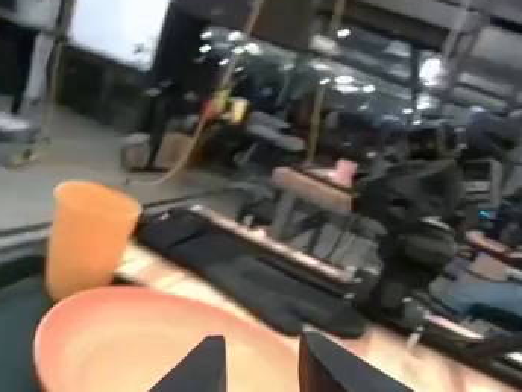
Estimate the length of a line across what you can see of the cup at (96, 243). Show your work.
Actual size ≈ 7.0 cm
Opposite edges: (49, 237), (124, 247)
Size in pixels = √((124 - 49)² + (247 - 237)²) = 76 px
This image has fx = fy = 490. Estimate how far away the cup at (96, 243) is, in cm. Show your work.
Distance = focal length · actual size / size in pixels = 490 · 7.0 / 76 = 45.1 cm
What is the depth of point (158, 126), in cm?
433.8
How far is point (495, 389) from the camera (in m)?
0.662
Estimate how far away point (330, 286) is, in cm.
78.7
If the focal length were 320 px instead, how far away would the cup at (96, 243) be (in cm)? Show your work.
Distance = focal length · actual size / size in pixels = 320 · 7.0 / 76 = 29.5 cm
